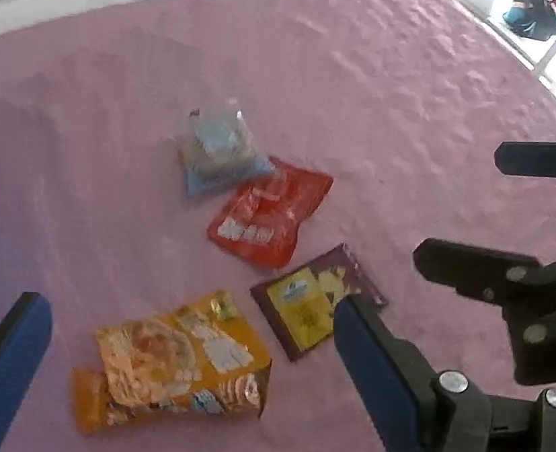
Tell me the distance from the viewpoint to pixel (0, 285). 22.3 cm or so.
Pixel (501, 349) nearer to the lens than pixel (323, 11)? Yes
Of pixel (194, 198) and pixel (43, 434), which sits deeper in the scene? Pixel (194, 198), it's more distant.
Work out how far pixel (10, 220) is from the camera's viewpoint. Around 24.8 cm.
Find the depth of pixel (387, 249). Approximately 29.9 cm.
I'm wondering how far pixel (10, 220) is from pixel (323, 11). Straight line: 42.4 cm.
